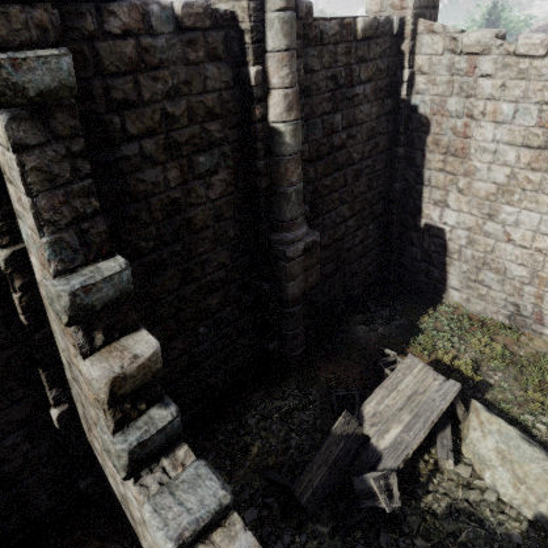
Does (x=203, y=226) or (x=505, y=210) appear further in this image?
(x=505, y=210)

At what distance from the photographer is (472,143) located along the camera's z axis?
31.5 feet

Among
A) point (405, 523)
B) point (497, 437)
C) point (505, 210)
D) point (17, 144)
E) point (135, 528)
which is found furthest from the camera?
point (505, 210)

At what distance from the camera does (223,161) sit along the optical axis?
7.51 m

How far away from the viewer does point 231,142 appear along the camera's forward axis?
746cm

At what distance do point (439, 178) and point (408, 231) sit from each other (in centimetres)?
195

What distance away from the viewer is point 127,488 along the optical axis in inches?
233

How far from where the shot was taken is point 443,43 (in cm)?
912

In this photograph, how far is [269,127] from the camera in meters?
7.55

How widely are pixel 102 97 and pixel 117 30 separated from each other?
934mm

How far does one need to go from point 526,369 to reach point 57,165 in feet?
33.3

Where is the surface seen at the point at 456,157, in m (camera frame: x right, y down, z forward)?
(4.61, -2.95, 10.05)

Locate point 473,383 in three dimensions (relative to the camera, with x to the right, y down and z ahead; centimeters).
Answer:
(443, 235, 944)

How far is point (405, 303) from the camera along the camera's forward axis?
492 inches

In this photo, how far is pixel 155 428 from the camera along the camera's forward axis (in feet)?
18.2

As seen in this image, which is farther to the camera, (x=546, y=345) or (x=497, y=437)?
(x=546, y=345)

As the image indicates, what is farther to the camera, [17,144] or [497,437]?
[497,437]

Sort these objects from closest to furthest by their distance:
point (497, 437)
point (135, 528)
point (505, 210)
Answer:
point (135, 528)
point (497, 437)
point (505, 210)

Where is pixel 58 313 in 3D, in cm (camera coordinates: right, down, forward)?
(-248, 42, 508)

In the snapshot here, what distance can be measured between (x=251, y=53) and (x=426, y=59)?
17.2 feet

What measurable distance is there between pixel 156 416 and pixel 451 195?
873cm

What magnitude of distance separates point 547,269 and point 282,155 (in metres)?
6.88

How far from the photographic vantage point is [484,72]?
8749mm
